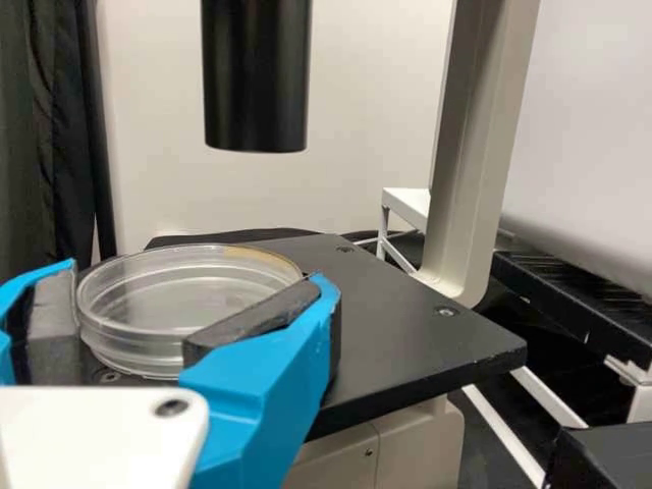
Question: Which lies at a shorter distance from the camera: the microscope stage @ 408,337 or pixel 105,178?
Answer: The microscope stage @ 408,337

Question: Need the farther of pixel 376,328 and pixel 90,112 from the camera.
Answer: Pixel 90,112

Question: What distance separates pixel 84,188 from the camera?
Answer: 74.8 centimeters

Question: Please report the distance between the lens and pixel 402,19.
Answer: 84.4 centimeters

